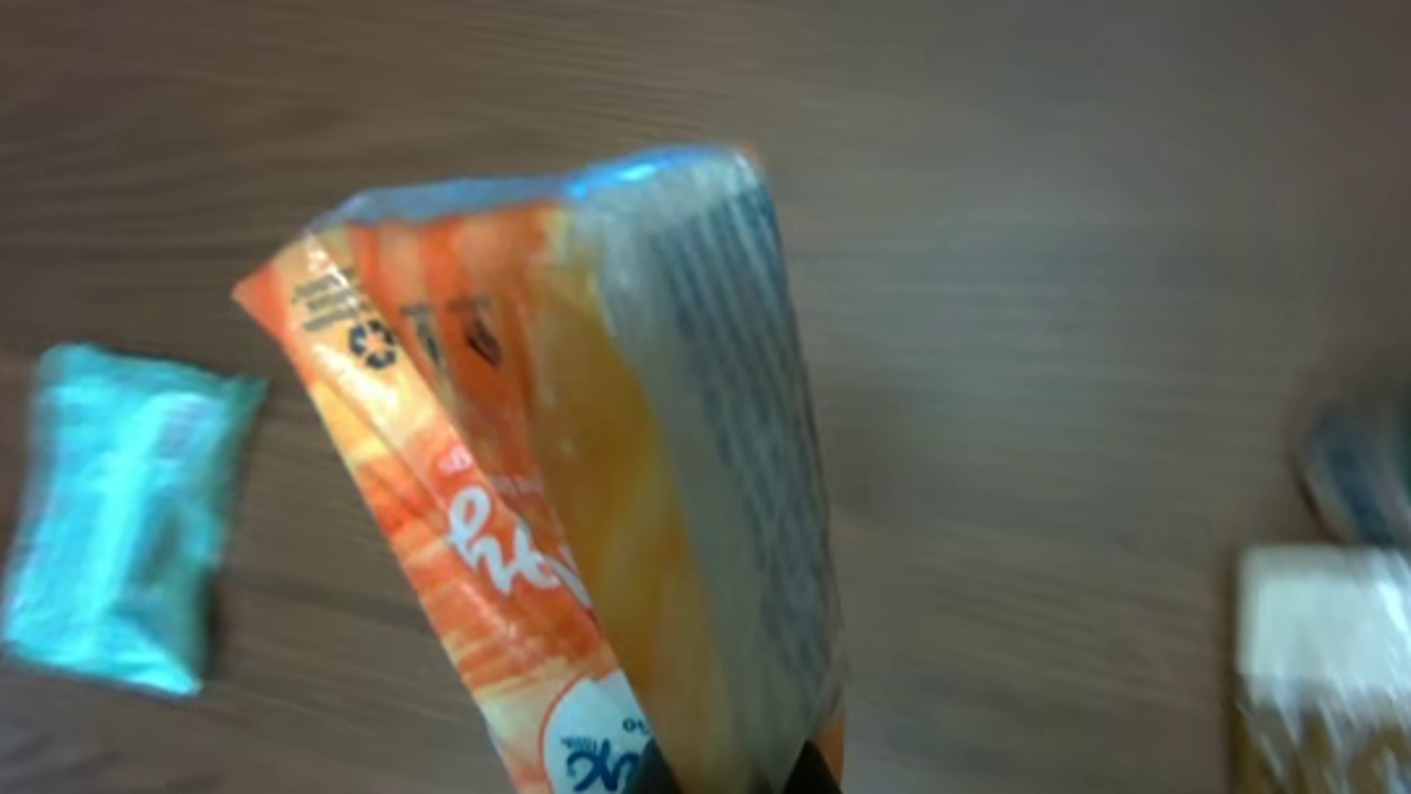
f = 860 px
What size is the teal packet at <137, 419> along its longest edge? 5 in
